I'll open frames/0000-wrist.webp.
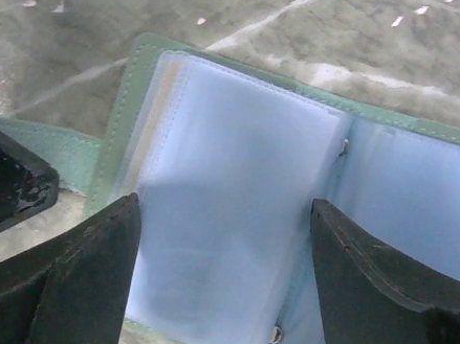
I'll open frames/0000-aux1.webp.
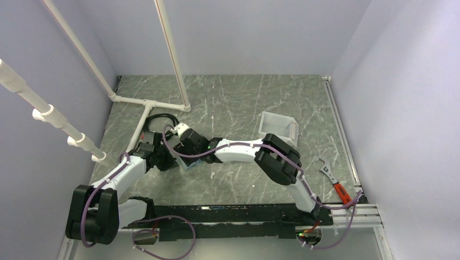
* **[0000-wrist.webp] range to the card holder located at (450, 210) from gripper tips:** 6.8 centimeters.
